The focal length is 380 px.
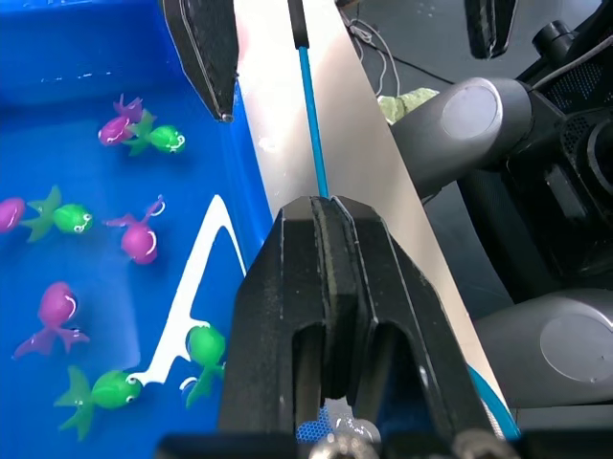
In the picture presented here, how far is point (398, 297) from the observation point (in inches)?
2.38

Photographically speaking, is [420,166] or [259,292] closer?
[259,292]

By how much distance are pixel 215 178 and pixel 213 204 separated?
0.02 meters

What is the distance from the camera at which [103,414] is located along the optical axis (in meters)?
0.17

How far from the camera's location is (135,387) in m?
0.17

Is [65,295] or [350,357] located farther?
[65,295]

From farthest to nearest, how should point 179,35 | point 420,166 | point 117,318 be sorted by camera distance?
point 420,166 > point 117,318 > point 179,35

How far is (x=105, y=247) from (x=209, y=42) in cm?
15.3

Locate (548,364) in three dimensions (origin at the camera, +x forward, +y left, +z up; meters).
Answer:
(0.330, -0.214, -0.119)

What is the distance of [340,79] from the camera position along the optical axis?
0.32 metres

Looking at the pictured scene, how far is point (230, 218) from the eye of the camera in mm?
222

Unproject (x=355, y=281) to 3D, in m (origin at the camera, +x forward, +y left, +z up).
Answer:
(0.062, -0.008, -0.008)

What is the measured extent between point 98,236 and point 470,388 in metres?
0.21

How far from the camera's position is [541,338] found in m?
0.34

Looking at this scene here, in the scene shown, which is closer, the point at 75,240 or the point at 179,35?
the point at 179,35

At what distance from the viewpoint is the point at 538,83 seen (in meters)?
0.43

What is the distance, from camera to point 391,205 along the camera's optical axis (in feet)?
0.91

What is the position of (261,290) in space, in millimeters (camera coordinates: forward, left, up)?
(61, 7, -10)

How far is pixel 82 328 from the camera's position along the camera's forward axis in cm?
19.1

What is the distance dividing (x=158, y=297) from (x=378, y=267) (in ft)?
0.55

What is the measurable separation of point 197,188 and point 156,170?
2.8 cm

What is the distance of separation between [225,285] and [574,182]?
0.34 meters

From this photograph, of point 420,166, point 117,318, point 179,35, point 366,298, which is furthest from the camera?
point 420,166
